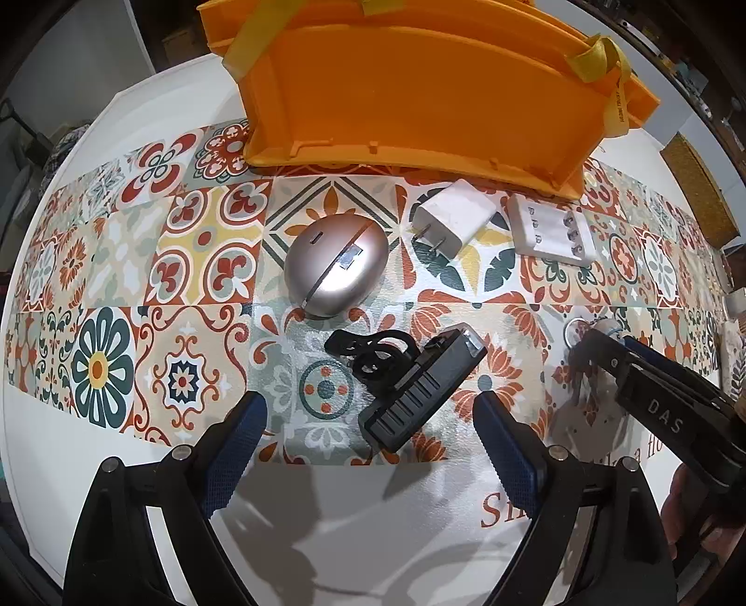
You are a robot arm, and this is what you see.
Q: Farther one, the white battery holder at (548, 232) or the silver mouse at (335, 261)?
[a] the silver mouse
[b] the white battery holder
A: [b] the white battery holder
Q: The silver mouse at (335, 261) — how wide is it in reality?
[a] 23.1 centimeters
[b] 4.9 centimeters
[c] 2.3 centimeters
[d] 10.7 centimeters
A: [b] 4.9 centimeters
Q: Give me the range from the camera to the white charger plug at (452, 217).
[a] 16.0 centimeters
[b] 51.9 centimeters
[c] 93.5 centimeters
[d] 28.8 centimeters
A: [a] 16.0 centimeters
